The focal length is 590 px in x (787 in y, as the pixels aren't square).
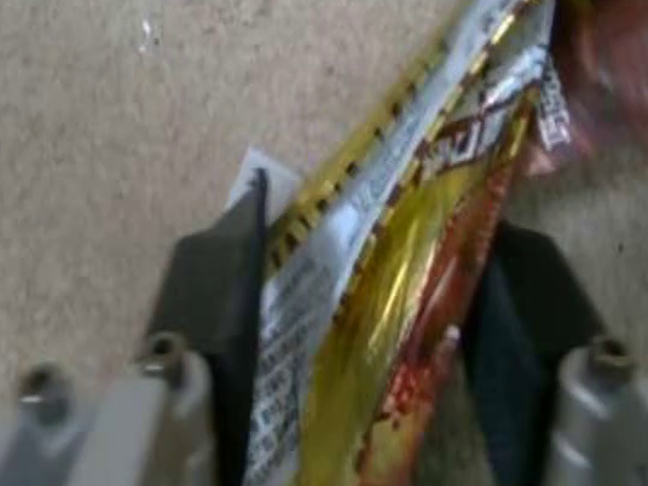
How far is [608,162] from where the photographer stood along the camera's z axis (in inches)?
5.29

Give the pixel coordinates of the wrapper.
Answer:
(405, 213)

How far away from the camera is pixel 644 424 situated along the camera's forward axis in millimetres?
74

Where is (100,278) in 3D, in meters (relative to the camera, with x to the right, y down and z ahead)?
(-0.058, 0.007, 0.151)

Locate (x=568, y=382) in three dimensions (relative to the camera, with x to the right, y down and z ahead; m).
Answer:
(0.035, 0.015, 0.085)

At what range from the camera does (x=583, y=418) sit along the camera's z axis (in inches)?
3.30

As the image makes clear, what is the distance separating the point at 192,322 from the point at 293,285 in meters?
0.032

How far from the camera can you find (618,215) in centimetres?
13.2

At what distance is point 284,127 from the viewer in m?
0.154

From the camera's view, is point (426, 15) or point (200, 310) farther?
point (426, 15)

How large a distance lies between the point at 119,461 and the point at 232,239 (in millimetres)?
49

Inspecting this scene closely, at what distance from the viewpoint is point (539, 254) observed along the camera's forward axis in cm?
10.7

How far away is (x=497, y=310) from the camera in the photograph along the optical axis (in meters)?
0.103

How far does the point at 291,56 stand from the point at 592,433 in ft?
0.340

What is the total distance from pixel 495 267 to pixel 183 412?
5.8 cm

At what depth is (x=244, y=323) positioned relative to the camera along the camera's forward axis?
0.318ft
